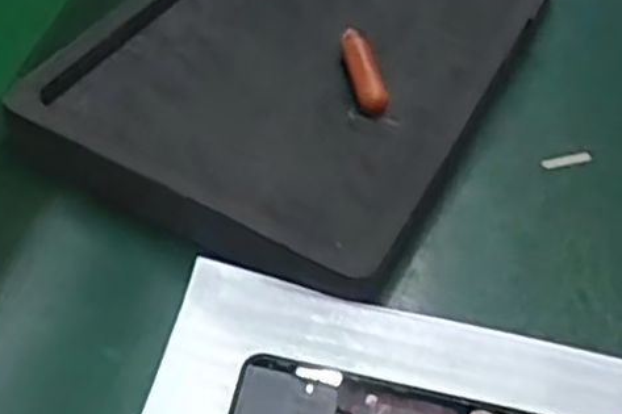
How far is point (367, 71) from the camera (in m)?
0.358
